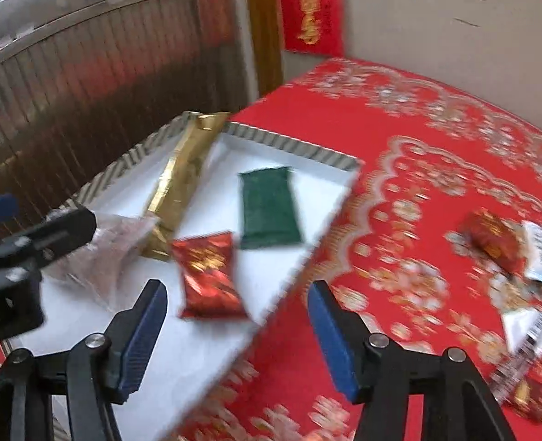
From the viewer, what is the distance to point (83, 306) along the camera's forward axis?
19.4cm

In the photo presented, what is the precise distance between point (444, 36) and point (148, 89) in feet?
2.043

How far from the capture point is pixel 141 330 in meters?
0.083

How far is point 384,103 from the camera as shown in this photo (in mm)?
404

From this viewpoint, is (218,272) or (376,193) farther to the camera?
(376,193)

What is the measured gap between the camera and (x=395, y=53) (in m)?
0.511

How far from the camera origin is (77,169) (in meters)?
0.406

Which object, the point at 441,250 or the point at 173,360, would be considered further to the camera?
the point at 441,250

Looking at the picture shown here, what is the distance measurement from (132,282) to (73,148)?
1.075 ft

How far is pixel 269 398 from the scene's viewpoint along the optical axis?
156 mm

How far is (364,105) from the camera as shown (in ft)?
1.307

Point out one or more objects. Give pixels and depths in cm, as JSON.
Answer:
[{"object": "red patterned cloth", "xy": [447, 157], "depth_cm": 30.9}]

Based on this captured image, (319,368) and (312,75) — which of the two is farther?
(312,75)

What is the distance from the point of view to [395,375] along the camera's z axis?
2.51 inches

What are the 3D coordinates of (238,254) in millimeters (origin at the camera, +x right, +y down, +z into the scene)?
(-27, 28, 229)

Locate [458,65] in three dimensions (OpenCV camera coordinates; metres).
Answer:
(0.415, -0.318, 0.441)

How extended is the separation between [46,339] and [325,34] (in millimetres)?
744

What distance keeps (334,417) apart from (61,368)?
0.514 ft
